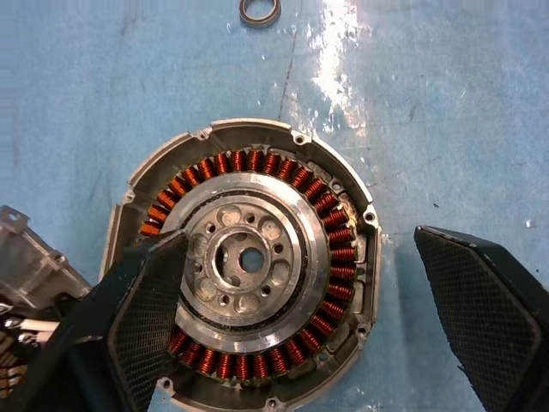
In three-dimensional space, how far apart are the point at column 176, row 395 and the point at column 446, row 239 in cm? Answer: About 9.4 cm apart.
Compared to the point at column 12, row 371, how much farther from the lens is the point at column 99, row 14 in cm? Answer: Something like 8.4 cm.
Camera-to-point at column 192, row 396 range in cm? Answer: 10.7 cm from the camera.
